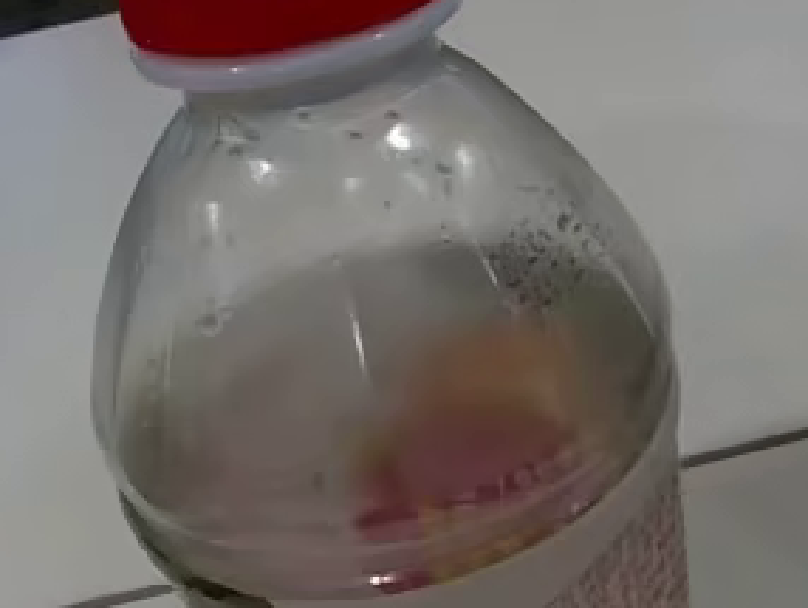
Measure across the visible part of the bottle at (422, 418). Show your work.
Actual span ≈ 6.1 cm
Opposite edges: (110, 463), (675, 382)
Span in pixels = √((675 - 110)² + (463 - 382)²) = 571 px
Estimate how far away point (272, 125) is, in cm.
10.1
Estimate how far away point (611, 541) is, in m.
0.12
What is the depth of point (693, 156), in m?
0.47
